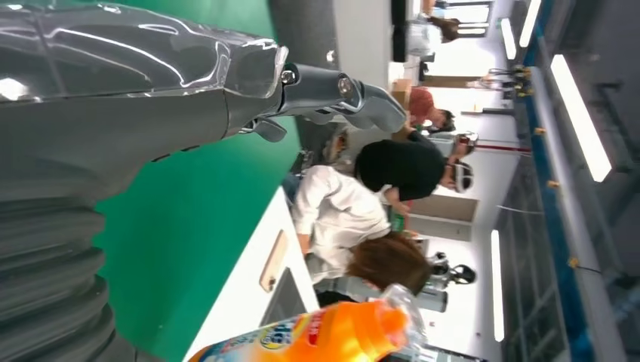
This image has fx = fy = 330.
Say the depth of the spot at [370, 169]. Measure in m.
approximately 2.03 m
distance from camera to the spot at [396, 169], in m?
approximately 1.95 m
